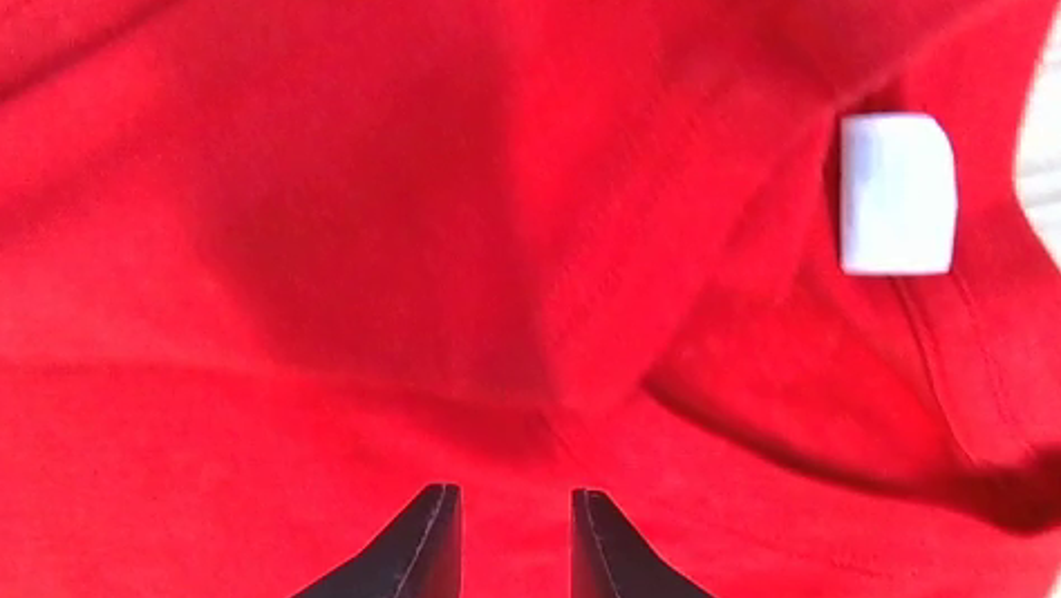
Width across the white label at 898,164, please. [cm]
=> approximately 1.8 cm
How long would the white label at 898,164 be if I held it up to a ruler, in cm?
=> approximately 2.6 cm
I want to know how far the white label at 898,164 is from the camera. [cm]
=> approximately 14.5 cm
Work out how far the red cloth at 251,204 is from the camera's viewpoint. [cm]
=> approximately 15.2 cm
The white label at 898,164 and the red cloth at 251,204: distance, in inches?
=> approximately 4.3 in
